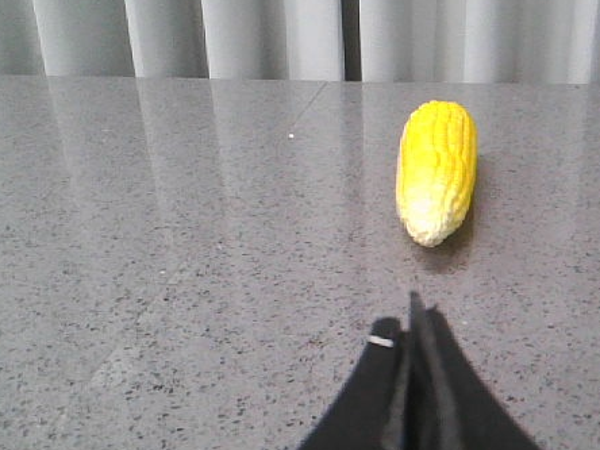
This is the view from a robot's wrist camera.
tool tip to the corn (cm) = 26
